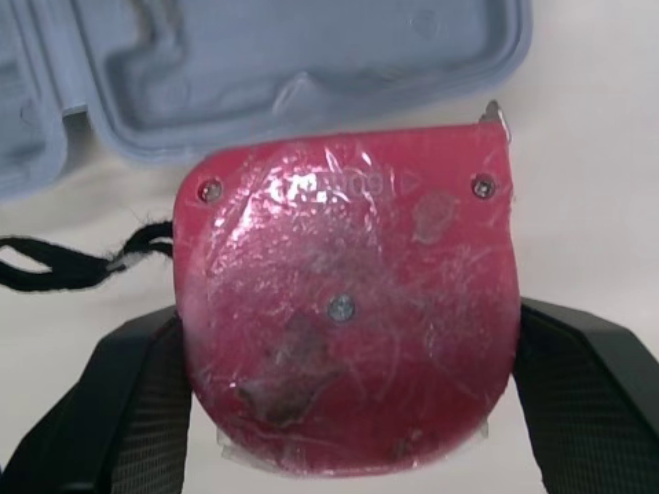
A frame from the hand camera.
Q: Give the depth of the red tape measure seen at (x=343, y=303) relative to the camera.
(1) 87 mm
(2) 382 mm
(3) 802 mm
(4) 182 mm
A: (1)
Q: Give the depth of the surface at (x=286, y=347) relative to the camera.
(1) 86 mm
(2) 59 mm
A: (1)
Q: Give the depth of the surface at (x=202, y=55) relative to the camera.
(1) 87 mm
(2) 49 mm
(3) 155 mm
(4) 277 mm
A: (3)
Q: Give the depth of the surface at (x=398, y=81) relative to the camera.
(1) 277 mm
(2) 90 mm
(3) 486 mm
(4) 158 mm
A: (4)
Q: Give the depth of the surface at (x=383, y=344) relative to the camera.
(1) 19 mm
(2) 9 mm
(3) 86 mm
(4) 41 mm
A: (3)
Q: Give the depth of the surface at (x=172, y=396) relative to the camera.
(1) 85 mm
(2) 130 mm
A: (1)
